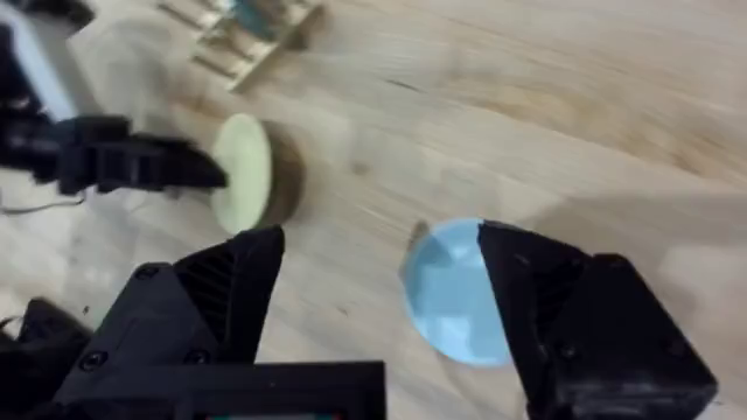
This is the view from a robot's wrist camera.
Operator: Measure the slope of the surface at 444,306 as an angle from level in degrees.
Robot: Approx. 2 deg
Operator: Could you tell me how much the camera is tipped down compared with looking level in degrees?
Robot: Approx. 69 deg
